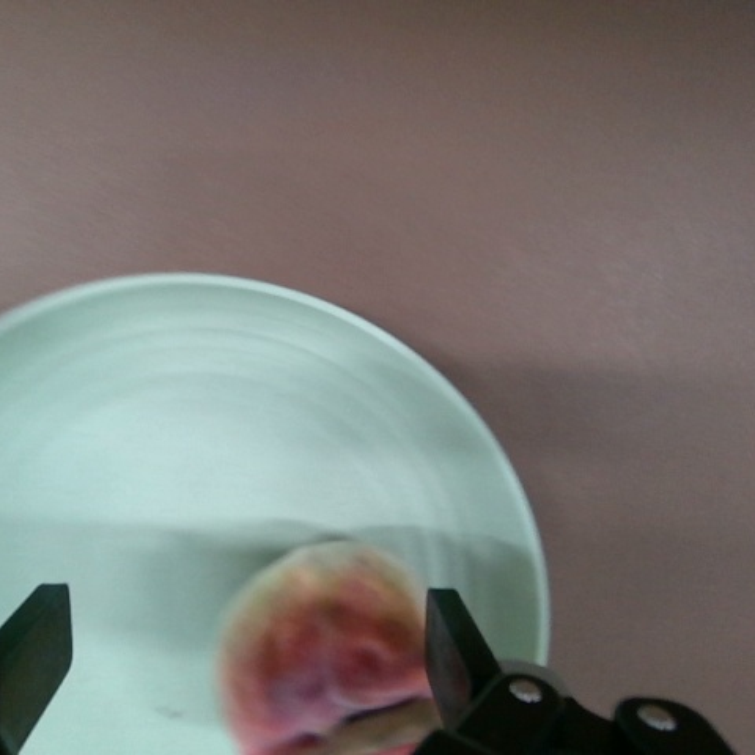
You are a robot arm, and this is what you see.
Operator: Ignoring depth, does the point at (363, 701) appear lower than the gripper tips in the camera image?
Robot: Yes.
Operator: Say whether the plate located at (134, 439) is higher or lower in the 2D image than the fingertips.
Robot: Higher.
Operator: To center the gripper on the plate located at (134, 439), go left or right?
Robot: Left.
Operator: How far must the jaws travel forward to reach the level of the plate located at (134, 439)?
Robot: Around 47 mm.
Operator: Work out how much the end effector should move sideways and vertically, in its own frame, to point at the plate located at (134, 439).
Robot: 43 mm to the left, then 34 mm up.
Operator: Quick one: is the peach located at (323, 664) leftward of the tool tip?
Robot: No.
